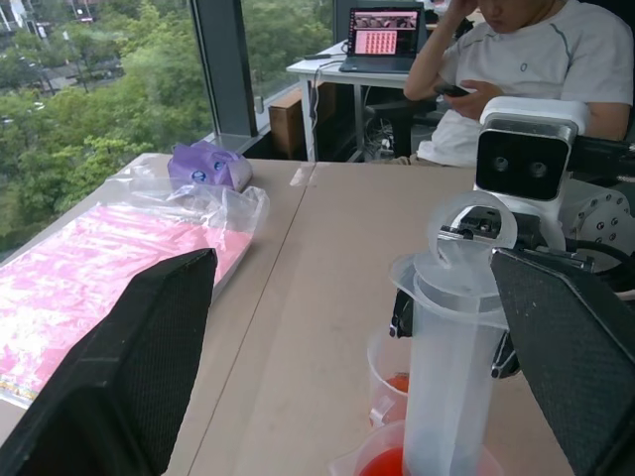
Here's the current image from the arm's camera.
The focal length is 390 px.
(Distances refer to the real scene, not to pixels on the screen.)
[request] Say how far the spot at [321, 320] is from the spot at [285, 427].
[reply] They're about 122 mm apart.
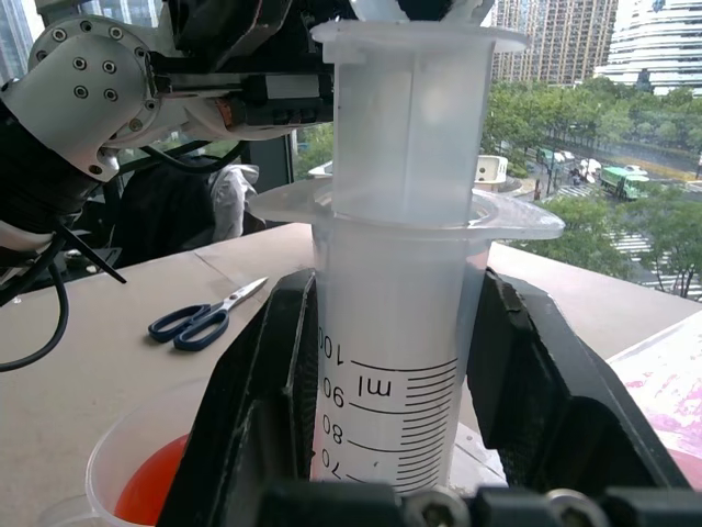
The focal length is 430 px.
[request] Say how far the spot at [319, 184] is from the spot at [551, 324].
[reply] They're about 55 mm apart.
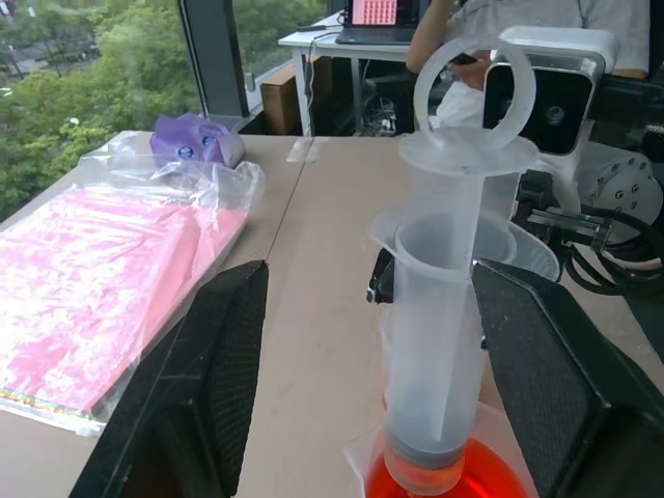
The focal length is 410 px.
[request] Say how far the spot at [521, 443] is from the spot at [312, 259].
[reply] They're about 376 mm apart.
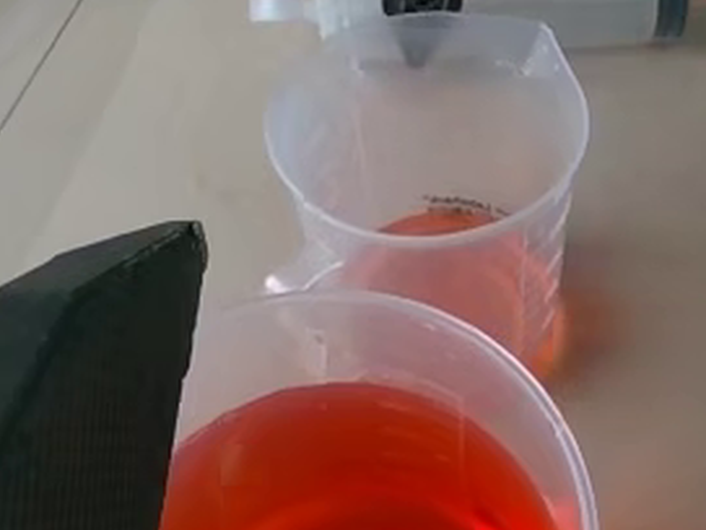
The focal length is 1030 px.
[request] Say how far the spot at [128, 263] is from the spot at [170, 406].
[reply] They're about 14 mm apart.
